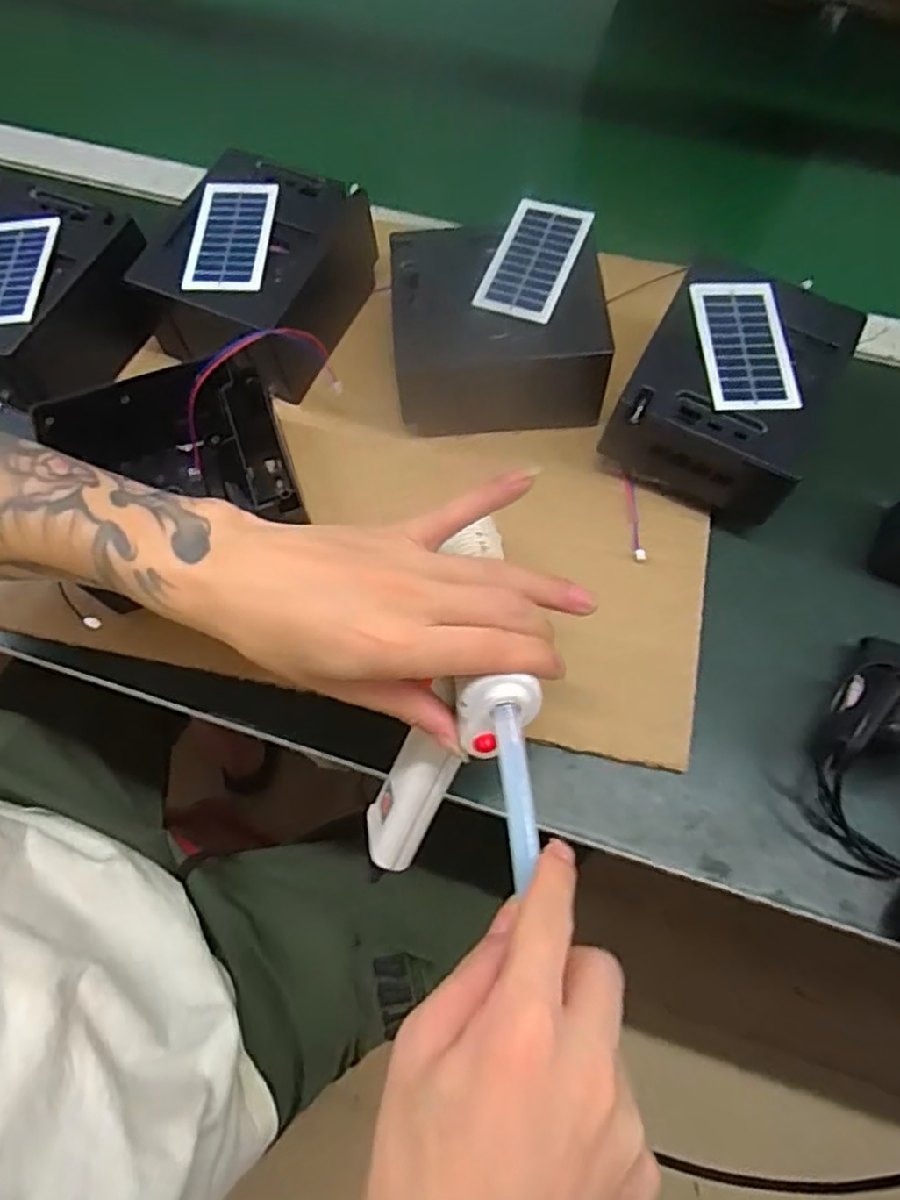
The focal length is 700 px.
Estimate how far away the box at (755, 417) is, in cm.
45.2
